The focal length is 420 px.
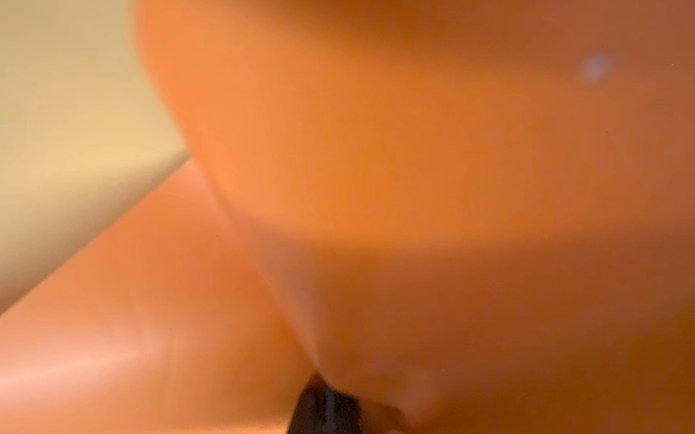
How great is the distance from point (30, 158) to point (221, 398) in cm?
6.7

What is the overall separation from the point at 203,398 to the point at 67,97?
0.071m

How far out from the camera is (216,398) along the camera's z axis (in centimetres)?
10.4

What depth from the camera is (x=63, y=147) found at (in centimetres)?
8.2

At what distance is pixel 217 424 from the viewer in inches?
4.24

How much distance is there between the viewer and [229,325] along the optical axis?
0.318 feet

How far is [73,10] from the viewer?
0.071 m

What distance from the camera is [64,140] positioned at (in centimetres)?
8.1

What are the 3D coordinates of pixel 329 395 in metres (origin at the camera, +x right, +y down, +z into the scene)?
(-0.004, 0.035, 0.093)

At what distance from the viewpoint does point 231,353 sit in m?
0.099

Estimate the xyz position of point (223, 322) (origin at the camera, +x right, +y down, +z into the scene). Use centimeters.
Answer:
(-2.8, 2.2, 9.7)

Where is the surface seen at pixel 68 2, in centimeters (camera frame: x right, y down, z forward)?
(-5.1, -3.7, 7.0)

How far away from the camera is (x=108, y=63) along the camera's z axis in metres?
0.074

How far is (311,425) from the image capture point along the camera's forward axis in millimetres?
82
